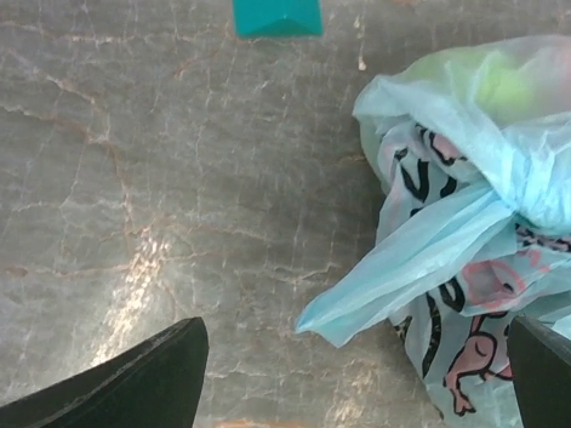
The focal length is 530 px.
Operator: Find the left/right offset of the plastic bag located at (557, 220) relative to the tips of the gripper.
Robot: Best guess: 8.5 cm right.
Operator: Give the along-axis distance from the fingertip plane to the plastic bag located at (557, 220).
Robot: The plastic bag located at (557, 220) is 7.6 cm ahead.
